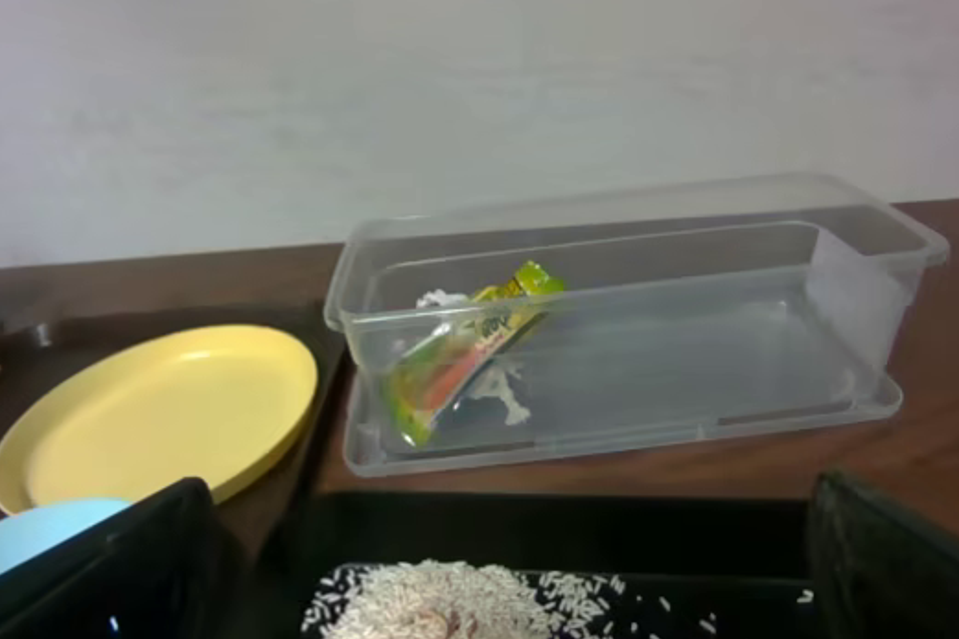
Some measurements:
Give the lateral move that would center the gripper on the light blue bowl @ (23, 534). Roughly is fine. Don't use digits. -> Left two hundred ten millimetres
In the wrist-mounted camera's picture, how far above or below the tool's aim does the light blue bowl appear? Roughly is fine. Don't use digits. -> Down one hundred twenty-six millimetres
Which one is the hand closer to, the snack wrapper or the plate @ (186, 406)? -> The snack wrapper
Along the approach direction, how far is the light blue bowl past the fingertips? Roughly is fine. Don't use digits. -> One hundred twenty-two millimetres
